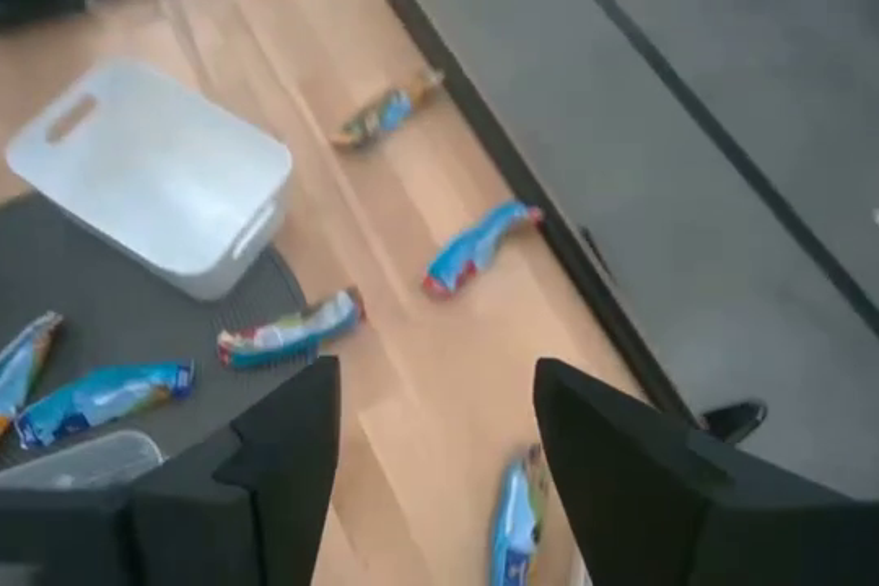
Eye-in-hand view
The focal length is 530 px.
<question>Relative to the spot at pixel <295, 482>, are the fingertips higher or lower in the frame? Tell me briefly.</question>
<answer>The fingertips are higher in the frame.</answer>
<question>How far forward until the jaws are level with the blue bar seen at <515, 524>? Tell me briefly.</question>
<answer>0.223 m ahead.</answer>
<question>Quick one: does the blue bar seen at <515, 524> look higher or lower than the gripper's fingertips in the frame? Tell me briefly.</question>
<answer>In the frame, the blue bar seen at <515, 524> appears lower than the gripper's fingertips.</answer>
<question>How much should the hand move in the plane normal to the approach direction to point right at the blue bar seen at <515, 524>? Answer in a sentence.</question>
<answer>Jog 0.092 m right and 0.260 m down.</answer>
